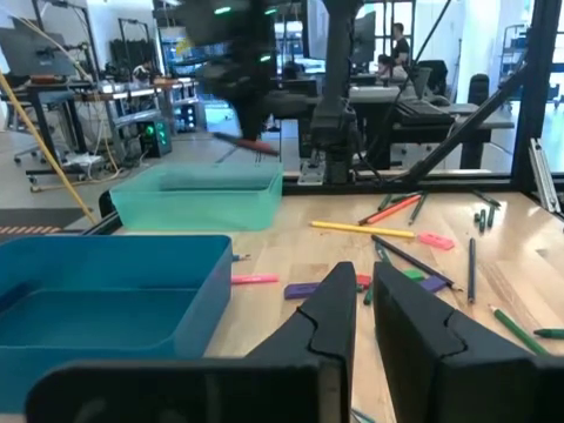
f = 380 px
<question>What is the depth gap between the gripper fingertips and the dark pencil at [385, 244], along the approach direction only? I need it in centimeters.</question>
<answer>39.5 cm</answer>
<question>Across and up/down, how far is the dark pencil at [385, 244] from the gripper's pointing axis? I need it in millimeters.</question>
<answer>Right by 68 mm, down by 168 mm</answer>
